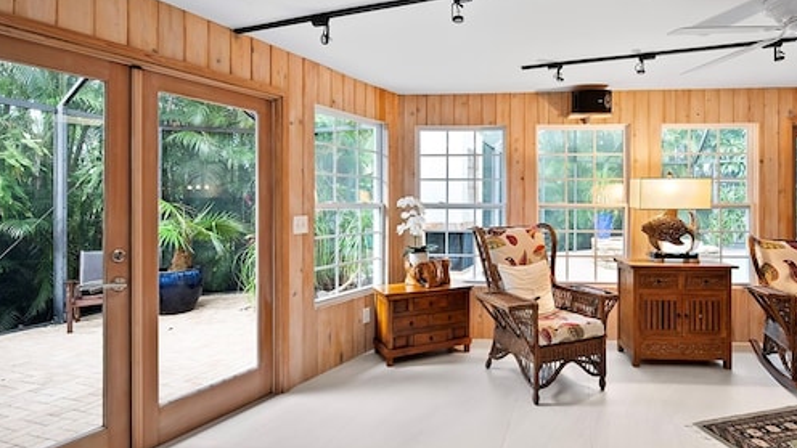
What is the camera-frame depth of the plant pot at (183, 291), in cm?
269.1
